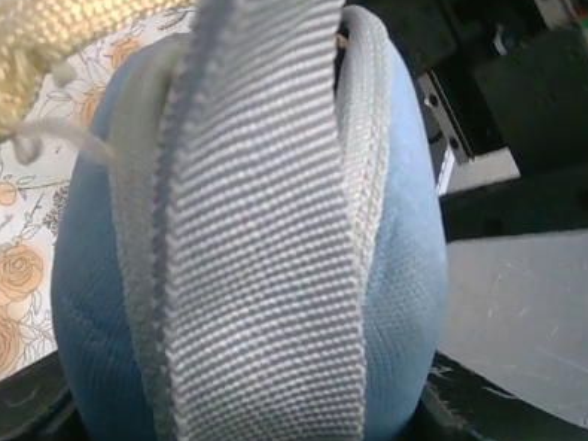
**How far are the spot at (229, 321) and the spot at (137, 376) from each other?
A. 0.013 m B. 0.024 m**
A.

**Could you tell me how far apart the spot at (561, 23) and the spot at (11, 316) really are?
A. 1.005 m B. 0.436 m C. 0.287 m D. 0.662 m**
C.

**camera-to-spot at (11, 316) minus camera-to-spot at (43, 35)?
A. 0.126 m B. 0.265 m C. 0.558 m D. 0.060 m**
B.

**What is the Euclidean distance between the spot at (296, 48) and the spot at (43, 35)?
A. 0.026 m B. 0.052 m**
A.

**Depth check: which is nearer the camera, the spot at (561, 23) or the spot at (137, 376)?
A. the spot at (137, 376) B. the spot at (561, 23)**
A.

